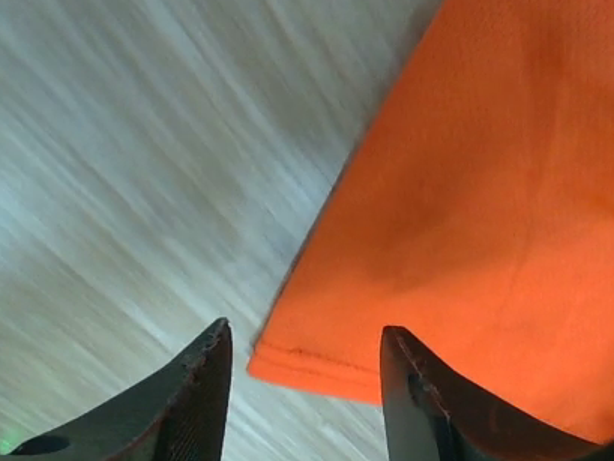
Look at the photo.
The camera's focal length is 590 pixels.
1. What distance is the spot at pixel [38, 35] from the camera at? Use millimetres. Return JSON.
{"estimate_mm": 125}
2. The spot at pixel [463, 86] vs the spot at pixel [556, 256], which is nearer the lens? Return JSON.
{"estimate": "spot at pixel [463, 86]"}
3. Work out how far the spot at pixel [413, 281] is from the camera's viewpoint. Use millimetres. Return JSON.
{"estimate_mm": 162}
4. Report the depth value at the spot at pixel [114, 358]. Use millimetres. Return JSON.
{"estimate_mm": 183}
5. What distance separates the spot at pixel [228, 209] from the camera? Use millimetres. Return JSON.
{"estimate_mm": 150}
